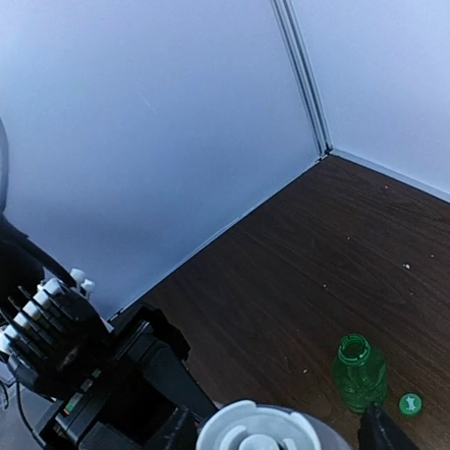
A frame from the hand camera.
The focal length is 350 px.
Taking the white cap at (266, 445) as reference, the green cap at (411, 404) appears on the right side in the photo.
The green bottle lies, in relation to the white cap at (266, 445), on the right side of it in the image.
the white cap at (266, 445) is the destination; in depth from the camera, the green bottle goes closer
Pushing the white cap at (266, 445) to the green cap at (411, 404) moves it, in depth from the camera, farther
